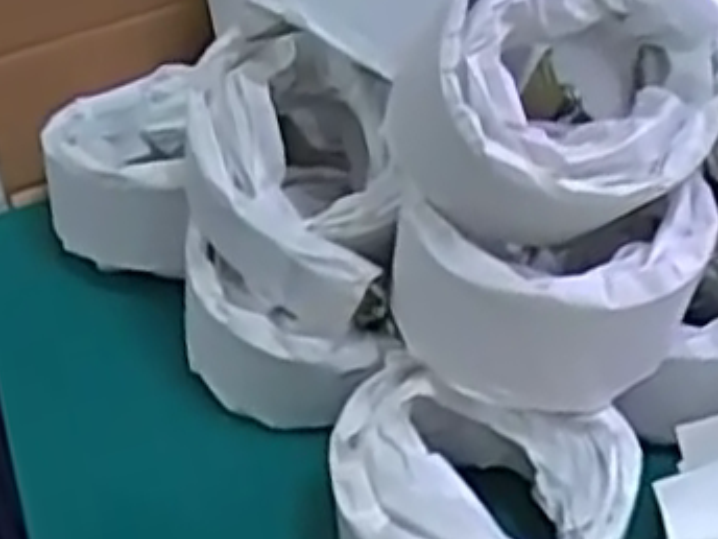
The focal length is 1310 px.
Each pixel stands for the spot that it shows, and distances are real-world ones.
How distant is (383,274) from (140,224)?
0.127 meters

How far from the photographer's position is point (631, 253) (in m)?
0.410

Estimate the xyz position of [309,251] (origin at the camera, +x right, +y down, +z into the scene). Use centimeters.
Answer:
(-1.6, -0.6, 43.5)

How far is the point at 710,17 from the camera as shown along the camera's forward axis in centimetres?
40.4

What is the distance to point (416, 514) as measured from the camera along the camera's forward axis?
0.401m

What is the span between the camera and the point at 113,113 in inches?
22.25

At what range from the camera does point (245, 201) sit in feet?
1.430

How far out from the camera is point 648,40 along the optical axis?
41.9cm

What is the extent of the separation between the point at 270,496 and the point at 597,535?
0.126 metres

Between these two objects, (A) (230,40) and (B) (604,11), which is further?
(A) (230,40)

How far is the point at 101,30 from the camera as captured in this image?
0.575 m

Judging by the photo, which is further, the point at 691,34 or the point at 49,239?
the point at 49,239

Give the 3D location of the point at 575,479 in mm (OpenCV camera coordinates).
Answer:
(70, 67, 432)

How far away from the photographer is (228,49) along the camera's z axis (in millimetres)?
467

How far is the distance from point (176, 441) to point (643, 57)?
0.727ft

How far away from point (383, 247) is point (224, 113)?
0.248 ft

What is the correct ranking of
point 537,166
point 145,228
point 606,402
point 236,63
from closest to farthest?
1. point 537,166
2. point 606,402
3. point 236,63
4. point 145,228

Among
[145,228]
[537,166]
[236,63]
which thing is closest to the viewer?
[537,166]

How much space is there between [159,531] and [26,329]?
11.9 centimetres

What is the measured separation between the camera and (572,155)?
375 millimetres

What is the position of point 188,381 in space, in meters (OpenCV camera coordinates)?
(-0.065, 0.042, 0.508)

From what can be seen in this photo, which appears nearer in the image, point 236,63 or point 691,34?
point 691,34

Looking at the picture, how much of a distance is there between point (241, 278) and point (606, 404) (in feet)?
0.447
